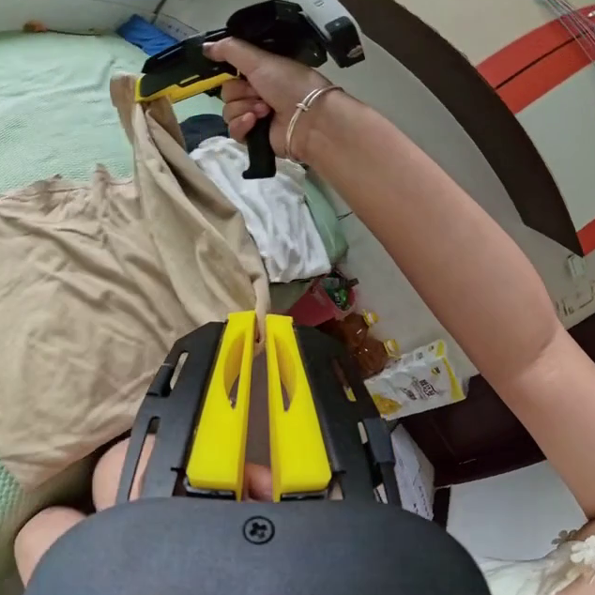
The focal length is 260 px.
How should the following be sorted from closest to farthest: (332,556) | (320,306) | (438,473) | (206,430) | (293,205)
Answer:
(332,556), (206,430), (293,205), (320,306), (438,473)

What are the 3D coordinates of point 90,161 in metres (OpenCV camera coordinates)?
(-0.353, -0.255, 0.343)

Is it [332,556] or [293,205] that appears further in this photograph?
[293,205]

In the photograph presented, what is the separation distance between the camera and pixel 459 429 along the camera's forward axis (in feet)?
4.81

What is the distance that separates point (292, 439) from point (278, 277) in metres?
0.37

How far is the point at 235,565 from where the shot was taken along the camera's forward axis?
0.03 meters

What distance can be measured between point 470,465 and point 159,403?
2350 mm

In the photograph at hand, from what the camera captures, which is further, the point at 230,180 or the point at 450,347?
the point at 450,347

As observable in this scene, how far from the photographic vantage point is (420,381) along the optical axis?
45.03 inches

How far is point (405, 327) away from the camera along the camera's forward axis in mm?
1213

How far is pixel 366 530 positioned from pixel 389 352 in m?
1.26

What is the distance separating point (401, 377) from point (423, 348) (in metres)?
0.18

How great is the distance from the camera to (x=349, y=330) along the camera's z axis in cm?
123.6

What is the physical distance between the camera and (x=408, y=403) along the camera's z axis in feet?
4.02

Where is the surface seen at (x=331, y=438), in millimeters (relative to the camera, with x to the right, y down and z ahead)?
(11, 41, 70)

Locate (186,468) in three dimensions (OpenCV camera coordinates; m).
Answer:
(-0.029, 0.045, 0.056)

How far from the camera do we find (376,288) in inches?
46.75

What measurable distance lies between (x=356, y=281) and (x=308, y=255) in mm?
678

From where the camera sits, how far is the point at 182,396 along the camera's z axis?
2.92 inches

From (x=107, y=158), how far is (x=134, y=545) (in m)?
0.56

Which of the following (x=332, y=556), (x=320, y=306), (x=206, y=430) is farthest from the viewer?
(x=320, y=306)

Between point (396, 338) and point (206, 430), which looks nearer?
point (206, 430)

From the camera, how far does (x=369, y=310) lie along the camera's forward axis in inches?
48.73
